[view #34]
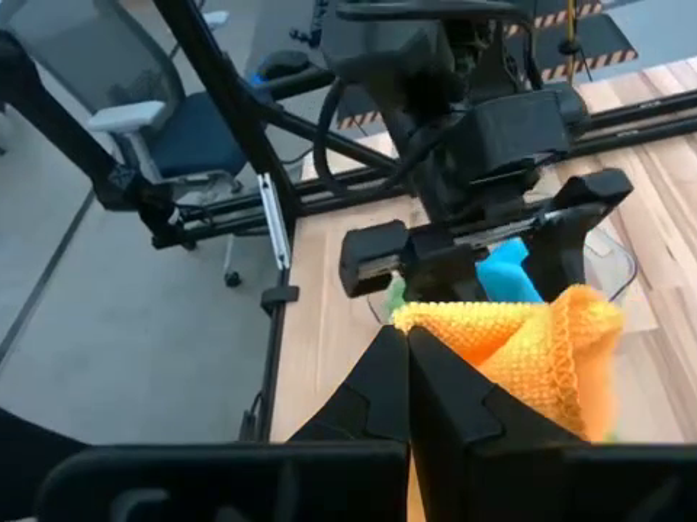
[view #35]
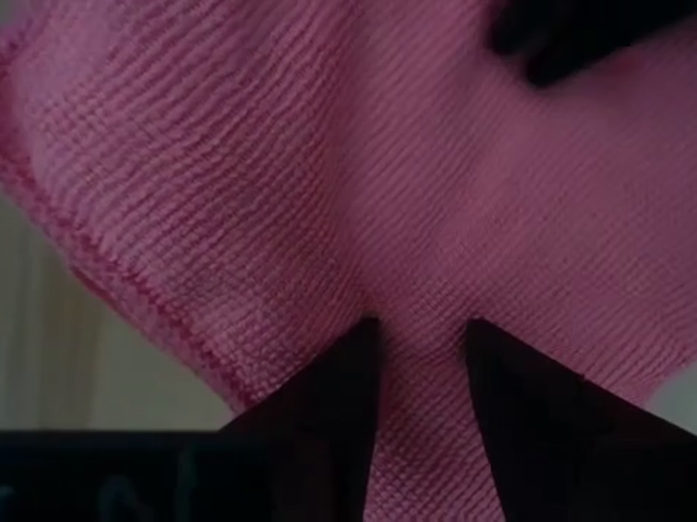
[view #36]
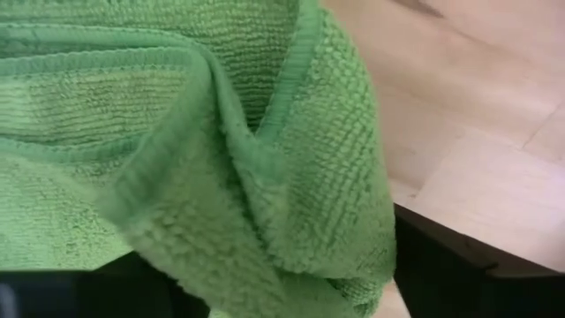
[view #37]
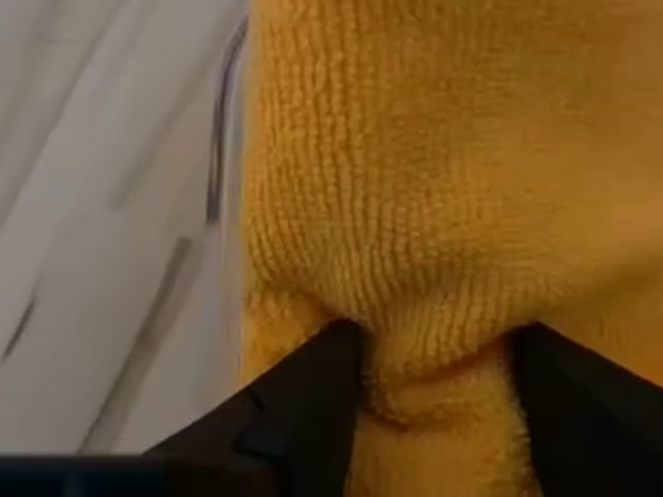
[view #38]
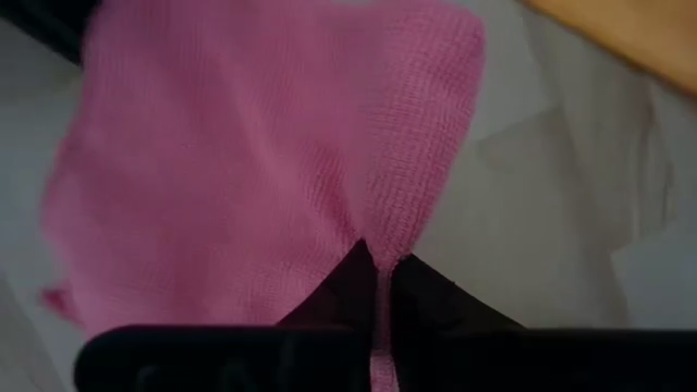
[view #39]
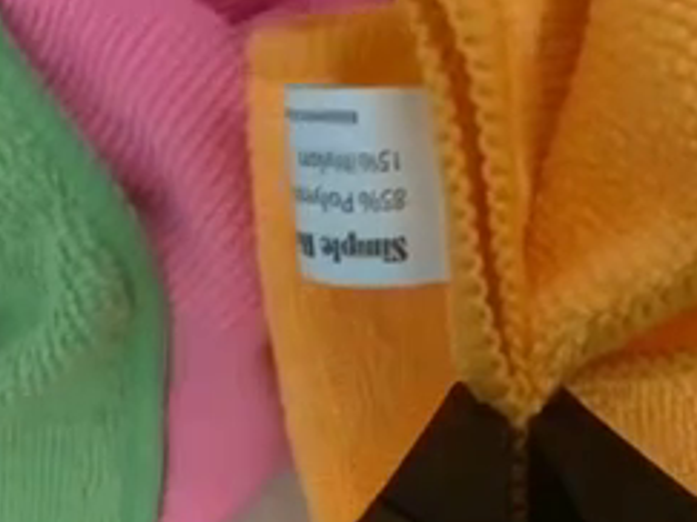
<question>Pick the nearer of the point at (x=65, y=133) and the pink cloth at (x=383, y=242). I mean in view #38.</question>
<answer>The pink cloth at (x=383, y=242), it seems.</answer>
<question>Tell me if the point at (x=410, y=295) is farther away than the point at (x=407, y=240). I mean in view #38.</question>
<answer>No</answer>
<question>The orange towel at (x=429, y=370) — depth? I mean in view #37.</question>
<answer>Approximately 0.3 ft.</answer>
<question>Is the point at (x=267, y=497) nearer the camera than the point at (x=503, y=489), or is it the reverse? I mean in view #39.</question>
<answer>The point at (x=503, y=489).</answer>
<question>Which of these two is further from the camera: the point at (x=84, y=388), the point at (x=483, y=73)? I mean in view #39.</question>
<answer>The point at (x=84, y=388) lies farther out.</answer>
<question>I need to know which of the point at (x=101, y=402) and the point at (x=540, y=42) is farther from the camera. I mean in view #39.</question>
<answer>The point at (x=101, y=402) is the farther one.</answer>
